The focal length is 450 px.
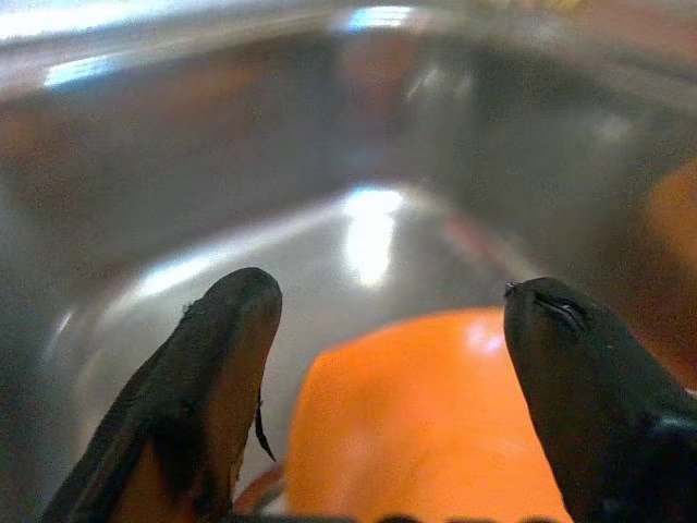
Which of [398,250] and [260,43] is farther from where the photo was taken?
[398,250]

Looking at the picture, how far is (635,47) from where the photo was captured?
247 mm

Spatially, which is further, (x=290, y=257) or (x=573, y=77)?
(x=290, y=257)

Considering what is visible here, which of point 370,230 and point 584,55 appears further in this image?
point 370,230

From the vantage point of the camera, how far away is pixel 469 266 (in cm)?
33.9

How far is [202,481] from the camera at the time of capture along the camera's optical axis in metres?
0.065

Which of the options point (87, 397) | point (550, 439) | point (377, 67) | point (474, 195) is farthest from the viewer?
point (474, 195)

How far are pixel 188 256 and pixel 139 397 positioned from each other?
0.838 feet

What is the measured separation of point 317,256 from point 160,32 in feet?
0.577

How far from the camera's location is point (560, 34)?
10.38 inches

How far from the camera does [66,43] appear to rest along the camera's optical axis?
23.9 cm

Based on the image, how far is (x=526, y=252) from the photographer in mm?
327

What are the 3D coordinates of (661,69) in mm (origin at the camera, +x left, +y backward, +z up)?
(-161, -228, 102)

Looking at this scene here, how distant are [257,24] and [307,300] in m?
0.178

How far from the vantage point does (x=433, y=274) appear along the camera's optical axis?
336 millimetres

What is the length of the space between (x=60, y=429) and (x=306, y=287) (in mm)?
165

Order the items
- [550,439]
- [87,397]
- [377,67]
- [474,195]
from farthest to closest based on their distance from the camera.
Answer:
[474,195] → [377,67] → [87,397] → [550,439]

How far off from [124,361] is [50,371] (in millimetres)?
40

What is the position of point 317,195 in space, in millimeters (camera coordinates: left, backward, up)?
(27, -340, 52)

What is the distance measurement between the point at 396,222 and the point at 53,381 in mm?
251

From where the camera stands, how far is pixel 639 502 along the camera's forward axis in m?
0.060

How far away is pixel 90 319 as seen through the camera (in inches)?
10.10

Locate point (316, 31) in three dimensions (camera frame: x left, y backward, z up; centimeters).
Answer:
(2.2, -26.5, 14.1)
